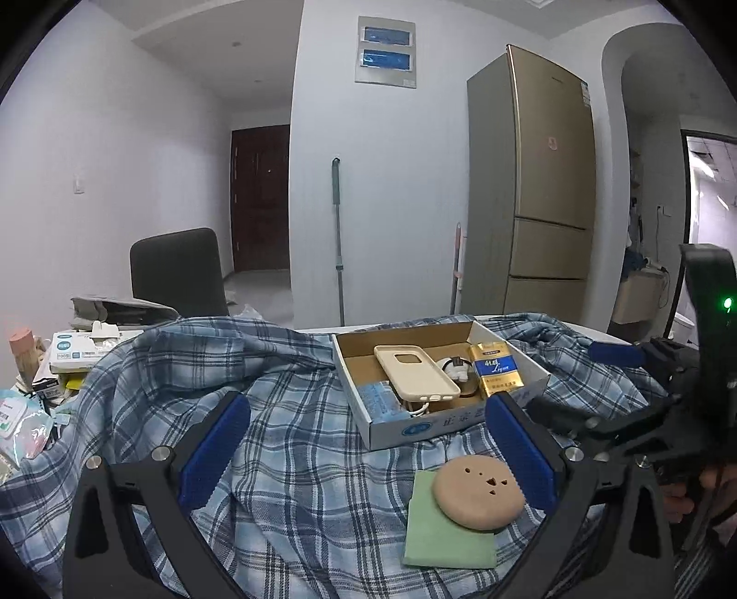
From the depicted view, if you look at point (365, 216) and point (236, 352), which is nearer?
point (236, 352)

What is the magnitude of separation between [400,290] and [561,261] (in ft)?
2.826

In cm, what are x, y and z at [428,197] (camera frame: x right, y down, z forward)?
(31.7, -59.6, 138.5)

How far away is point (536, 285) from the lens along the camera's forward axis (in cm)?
108.4

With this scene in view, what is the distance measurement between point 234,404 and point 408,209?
4.739 ft

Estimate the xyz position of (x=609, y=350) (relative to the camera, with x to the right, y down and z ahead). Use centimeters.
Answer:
(20.0, 3.3, 17.0)

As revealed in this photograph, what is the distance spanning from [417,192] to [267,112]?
10.964 feet

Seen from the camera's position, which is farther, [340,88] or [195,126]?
[195,126]

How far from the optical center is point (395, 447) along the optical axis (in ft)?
0.822

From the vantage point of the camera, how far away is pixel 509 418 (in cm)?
8.5

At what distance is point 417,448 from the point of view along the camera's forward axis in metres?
0.252

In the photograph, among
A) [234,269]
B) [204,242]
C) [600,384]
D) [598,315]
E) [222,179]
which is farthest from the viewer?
[234,269]

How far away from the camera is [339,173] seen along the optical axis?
1290mm

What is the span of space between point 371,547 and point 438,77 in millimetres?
1803

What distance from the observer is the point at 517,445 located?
0.251ft

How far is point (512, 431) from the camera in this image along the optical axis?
8.2cm

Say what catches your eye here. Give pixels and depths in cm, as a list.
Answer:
- blue-and-white plaid shirt [295, 443]: 24.6 cm
- pale green cloth [442, 530]: 15.5 cm

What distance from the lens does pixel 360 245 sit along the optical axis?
4.686ft
